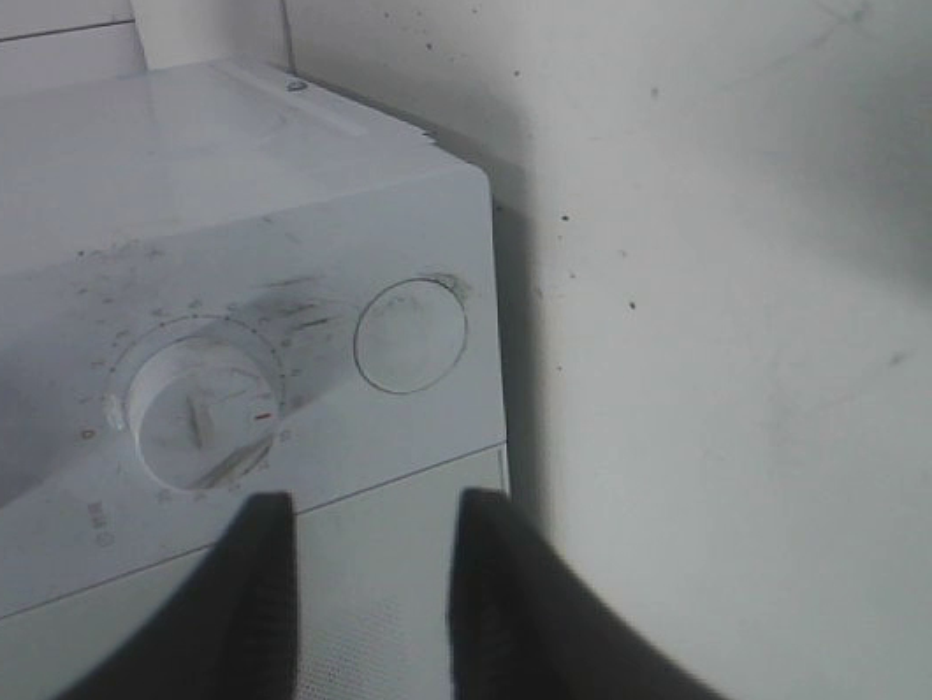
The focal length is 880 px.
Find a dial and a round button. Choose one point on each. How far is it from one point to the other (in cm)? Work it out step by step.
Dial: pixel (203, 405), depth ≈ 21.7 cm
Round button: pixel (410, 340), depth ≈ 25.2 cm
Gap in the image plane ≈ 5.5 cm
Depth gap = 25.2 − 21.7 = 3.5 cm
Straight-line distance = √(gap in the image plane² + depth gap²) = √(5.5² + 3.5²) = 6.5 cm
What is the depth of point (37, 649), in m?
0.24
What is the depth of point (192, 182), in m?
0.26
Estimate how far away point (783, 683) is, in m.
0.20
